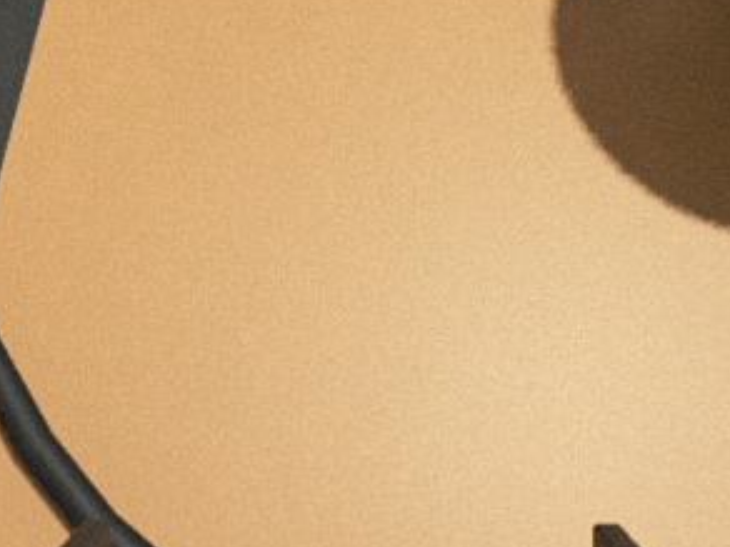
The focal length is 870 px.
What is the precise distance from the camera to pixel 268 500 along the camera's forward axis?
153mm

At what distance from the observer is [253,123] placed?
0.567 feet

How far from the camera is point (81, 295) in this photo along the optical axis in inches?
6.25

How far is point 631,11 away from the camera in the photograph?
0.628 feet
